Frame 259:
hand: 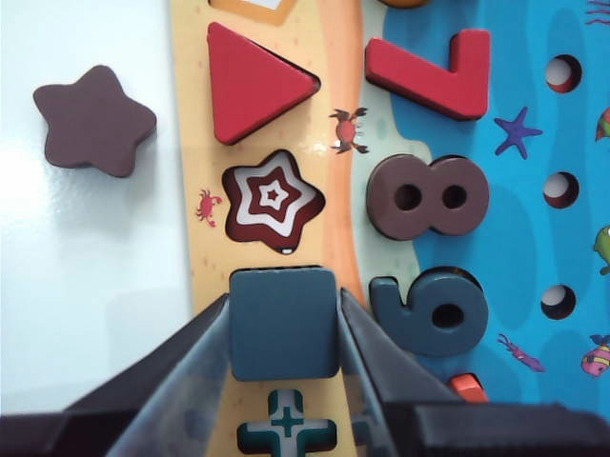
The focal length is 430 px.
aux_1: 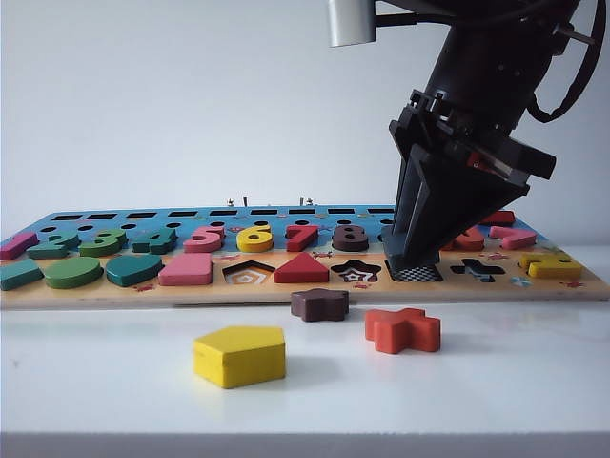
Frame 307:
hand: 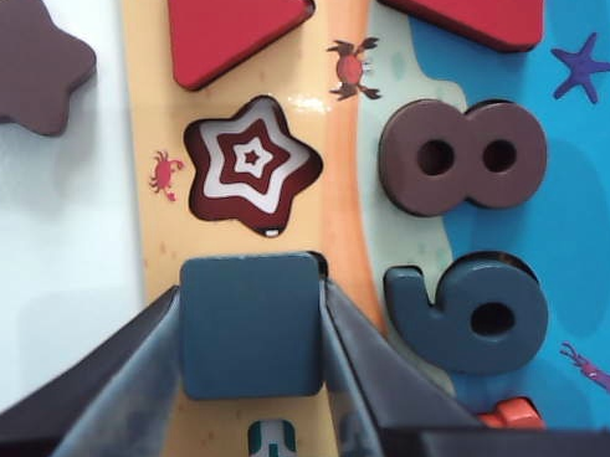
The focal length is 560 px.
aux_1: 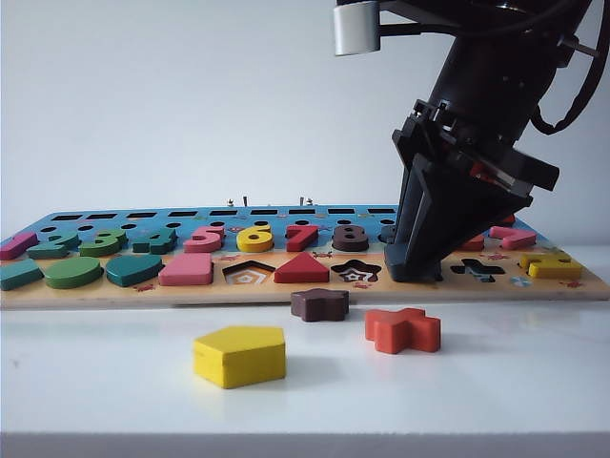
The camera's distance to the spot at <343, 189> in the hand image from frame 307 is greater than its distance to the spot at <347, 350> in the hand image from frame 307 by 4.4 centimeters.
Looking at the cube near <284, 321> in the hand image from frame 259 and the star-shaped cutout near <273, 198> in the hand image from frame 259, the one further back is the star-shaped cutout.
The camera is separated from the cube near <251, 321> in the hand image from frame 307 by 11.8 centimeters.
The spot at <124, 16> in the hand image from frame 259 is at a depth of 13.1 centimeters.
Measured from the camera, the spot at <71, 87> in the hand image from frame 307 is 12.2 centimeters away.
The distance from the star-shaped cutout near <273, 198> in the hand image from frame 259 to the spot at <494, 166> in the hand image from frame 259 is 7.1 centimeters.
